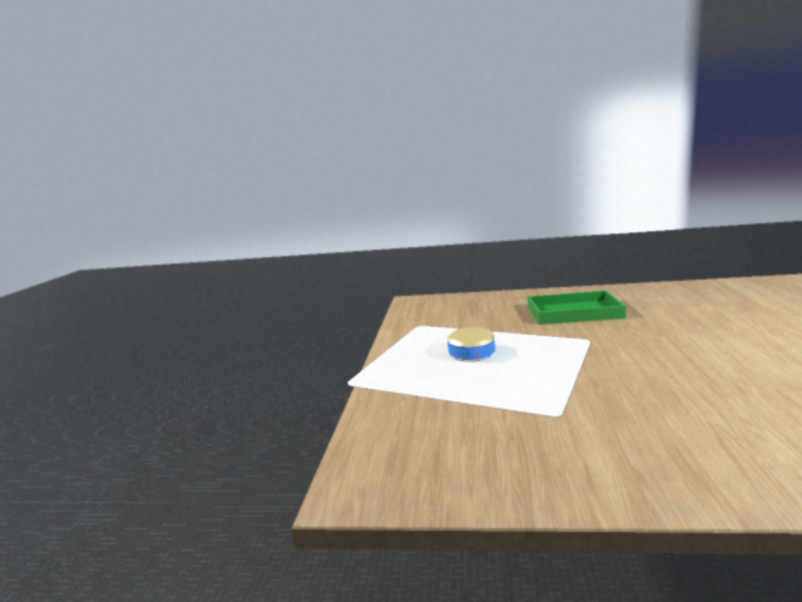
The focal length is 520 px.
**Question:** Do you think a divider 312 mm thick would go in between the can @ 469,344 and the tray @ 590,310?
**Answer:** no

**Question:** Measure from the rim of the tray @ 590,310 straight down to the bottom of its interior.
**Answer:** 22 mm

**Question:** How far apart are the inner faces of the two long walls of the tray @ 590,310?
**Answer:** 105 mm

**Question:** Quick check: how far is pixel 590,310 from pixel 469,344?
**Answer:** 301 mm

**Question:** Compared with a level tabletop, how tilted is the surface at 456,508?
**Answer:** 0°

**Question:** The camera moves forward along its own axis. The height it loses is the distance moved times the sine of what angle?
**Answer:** 17°

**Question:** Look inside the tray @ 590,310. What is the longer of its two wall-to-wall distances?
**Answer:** 161 mm

